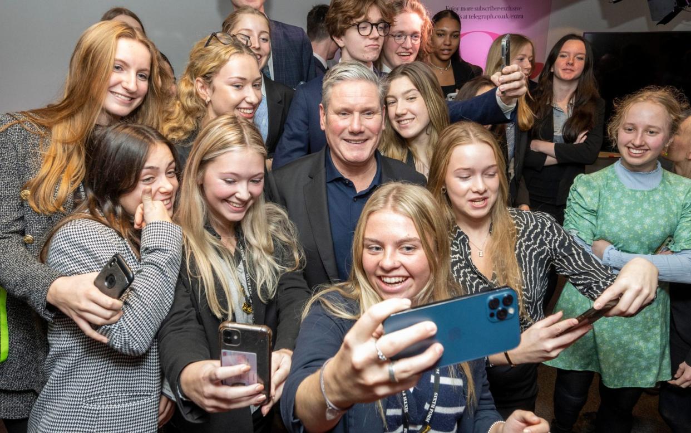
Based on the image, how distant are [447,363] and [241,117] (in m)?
1.31

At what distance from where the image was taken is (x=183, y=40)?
515cm

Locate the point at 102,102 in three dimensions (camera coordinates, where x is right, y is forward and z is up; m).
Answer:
(-0.83, 2.06, 0.39)

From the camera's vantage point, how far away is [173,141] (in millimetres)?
2535

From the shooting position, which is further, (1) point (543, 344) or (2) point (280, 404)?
(1) point (543, 344)

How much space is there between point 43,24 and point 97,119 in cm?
312

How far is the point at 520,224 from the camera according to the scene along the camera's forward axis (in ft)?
7.27

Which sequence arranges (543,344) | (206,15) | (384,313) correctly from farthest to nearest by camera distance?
(206,15) > (543,344) > (384,313)

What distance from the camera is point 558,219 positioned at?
152 inches

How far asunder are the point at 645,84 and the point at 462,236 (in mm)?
4801

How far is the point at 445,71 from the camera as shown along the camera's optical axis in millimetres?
4473

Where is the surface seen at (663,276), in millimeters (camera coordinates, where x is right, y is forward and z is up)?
(1288, 2436, -241)

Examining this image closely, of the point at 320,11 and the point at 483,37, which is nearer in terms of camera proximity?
the point at 320,11

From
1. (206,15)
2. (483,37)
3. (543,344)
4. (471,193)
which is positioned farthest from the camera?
(483,37)

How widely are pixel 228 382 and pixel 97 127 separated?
1.15m

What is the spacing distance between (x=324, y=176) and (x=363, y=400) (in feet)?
4.71

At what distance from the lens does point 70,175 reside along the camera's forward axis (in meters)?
1.91

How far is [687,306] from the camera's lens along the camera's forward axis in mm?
2648

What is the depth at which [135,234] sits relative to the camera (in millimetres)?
1841

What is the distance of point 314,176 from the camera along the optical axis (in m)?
2.42

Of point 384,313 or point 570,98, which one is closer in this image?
point 384,313

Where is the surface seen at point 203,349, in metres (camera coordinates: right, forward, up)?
(-0.38, 1.63, -0.36)

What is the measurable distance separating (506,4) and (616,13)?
1.16 meters
